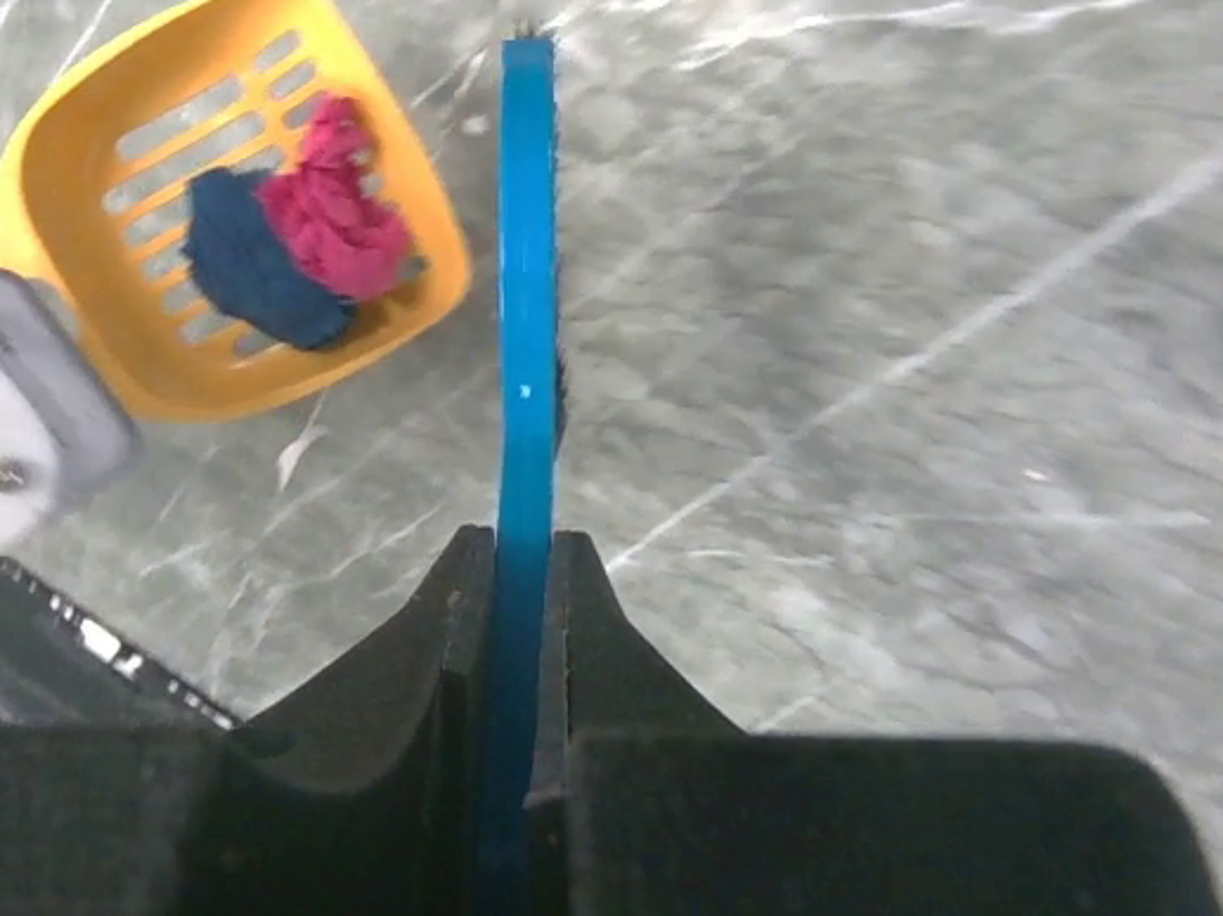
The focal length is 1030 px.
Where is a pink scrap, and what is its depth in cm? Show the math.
Pixel: (344, 233)
Opposite edges: (303, 144), (374, 296)
Apparent size = sqrt((374 - 303)^2 + (296 - 144)^2) = 168 px
Real size: about 4.4 cm
Distance from the camera = focal length * real size / apparent size = 1030 * 4.4 / 168 = 27.0 cm
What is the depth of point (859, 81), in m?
0.292
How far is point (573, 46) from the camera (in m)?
0.311
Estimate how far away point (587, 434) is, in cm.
34.2
